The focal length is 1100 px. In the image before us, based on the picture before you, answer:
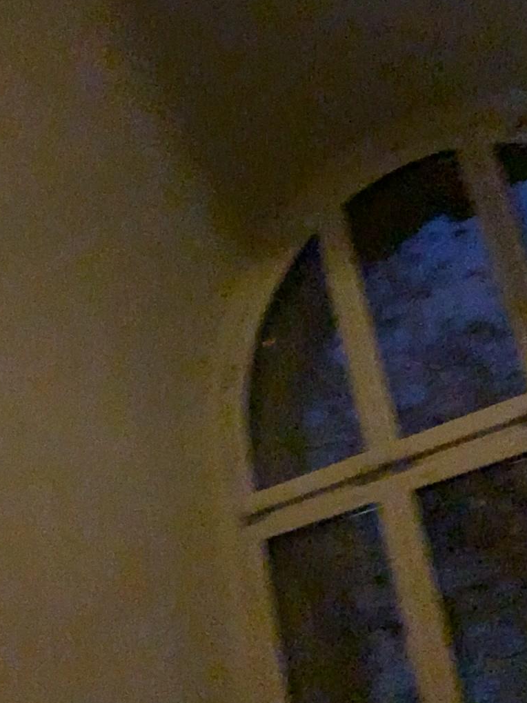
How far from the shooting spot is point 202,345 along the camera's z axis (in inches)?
153

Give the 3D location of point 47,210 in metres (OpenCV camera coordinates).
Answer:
(-0.67, -0.44, 3.38)

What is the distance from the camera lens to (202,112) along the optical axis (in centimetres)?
349

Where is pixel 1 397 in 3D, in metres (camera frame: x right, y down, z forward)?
(-0.78, 0.14, 3.23)

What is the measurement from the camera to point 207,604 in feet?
11.4

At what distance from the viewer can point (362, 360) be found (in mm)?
3399

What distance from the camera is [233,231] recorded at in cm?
383

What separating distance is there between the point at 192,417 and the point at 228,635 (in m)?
0.75

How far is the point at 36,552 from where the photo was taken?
312cm

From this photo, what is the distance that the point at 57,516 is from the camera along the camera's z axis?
3234mm

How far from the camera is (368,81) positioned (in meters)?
3.53

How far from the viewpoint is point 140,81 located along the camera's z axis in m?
3.34

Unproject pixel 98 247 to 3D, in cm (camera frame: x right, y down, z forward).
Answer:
(-53, -34, 353)
